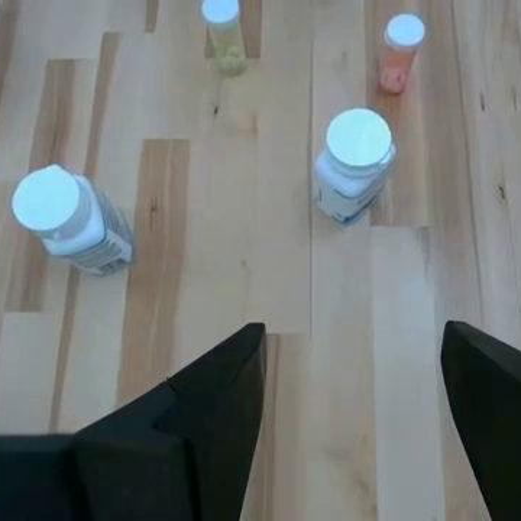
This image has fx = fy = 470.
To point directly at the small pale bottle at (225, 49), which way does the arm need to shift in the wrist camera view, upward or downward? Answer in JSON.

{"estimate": "up"}

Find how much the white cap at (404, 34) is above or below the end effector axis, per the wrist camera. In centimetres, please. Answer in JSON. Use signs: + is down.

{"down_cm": -9.1}

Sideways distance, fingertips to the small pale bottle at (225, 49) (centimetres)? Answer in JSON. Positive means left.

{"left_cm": 8.0}

